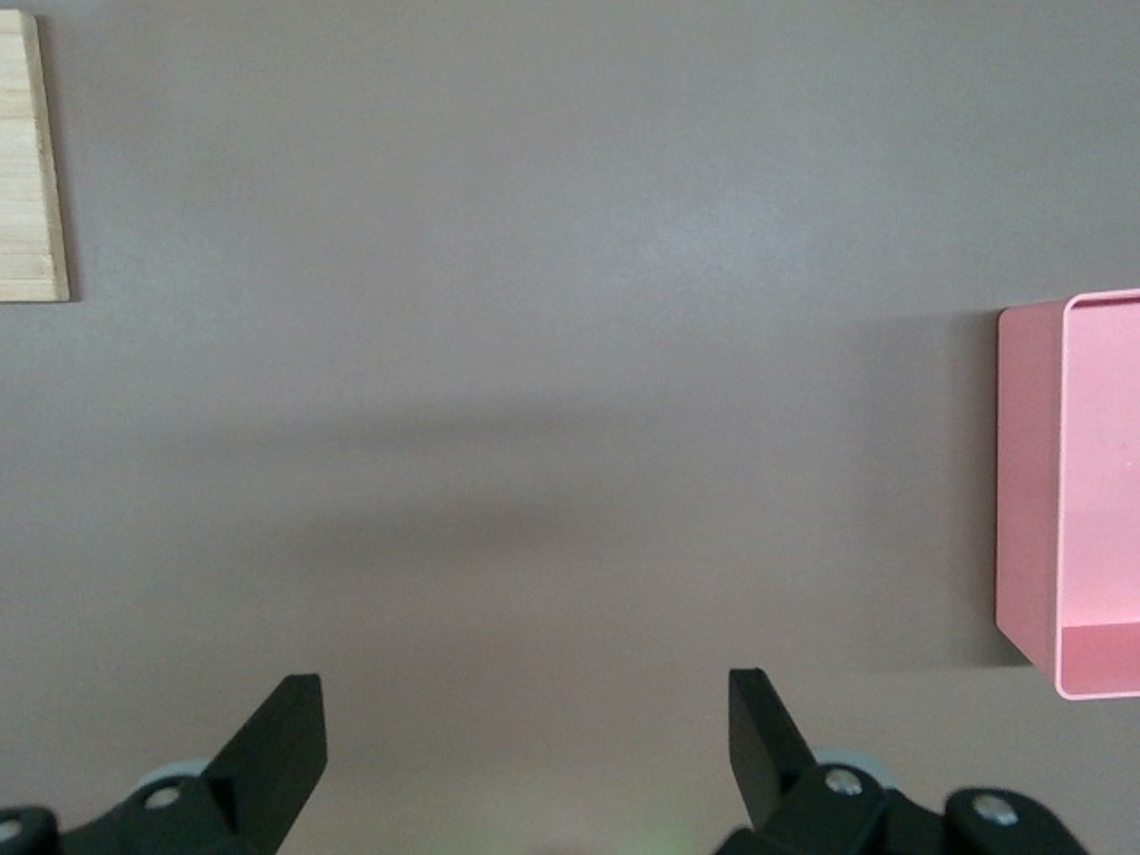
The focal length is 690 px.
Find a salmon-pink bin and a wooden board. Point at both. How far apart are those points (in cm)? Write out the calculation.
Salmon-pink bin: pixel (1078, 569), depth ≈ 63.0 cm
Wooden board: pixel (32, 268), depth ≈ 60.2 cm
Offset across the image ≈ 98.1 cm
Depth offset = 63.0 - 60.2 = 2.8 cm
Straight-line distance = √(offset across the image² + depth offset²) = √(98.1² + 2.8²) = 98.1 cm
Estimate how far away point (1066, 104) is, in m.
0.568
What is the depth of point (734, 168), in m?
0.586
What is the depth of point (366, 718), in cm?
68.3
